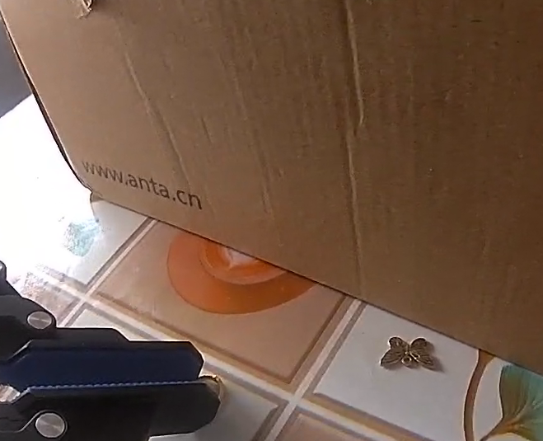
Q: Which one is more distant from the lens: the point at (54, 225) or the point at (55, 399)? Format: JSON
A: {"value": "point at (54, 225)"}
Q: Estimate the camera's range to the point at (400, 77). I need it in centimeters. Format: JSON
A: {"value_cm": 9.6}
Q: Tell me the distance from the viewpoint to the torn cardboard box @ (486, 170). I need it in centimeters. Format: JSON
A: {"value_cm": 9.7}
